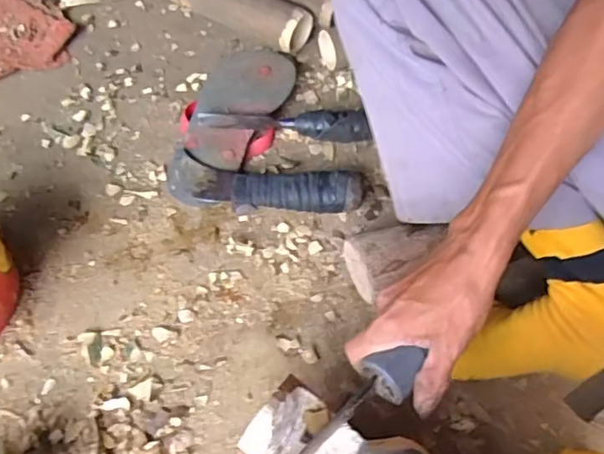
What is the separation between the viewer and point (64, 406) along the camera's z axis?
1.651 ft

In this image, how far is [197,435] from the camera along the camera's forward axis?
0.500 m

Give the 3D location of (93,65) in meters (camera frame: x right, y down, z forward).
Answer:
(-0.268, -0.207, 0.707)

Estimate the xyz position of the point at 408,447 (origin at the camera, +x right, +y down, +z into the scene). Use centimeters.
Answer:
(6.8, 14.2, 38.3)

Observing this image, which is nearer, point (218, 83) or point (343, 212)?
point (343, 212)

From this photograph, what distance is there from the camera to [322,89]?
27.58 inches

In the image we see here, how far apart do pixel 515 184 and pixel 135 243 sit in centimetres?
37.8

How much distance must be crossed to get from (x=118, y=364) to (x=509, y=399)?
1.160ft

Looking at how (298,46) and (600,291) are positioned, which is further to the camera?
(298,46)

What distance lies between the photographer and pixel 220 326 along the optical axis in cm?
54.9

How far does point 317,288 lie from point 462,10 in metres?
0.290

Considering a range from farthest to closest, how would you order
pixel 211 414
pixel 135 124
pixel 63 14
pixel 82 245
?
pixel 63 14
pixel 135 124
pixel 82 245
pixel 211 414

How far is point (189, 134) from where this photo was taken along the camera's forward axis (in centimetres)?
64.4

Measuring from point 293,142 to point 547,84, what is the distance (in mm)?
337

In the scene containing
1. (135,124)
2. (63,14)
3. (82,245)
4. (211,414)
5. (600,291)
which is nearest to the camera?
(600,291)

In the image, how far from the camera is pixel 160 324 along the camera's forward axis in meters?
0.548

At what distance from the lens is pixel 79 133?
65.5 cm

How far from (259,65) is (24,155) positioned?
0.966 ft

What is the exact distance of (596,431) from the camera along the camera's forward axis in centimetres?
52.7

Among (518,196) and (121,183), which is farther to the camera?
(121,183)

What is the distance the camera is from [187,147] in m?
0.640

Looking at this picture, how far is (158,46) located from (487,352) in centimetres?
53.7

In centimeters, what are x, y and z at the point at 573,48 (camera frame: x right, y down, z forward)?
(17.2, -11.4, 36.5)
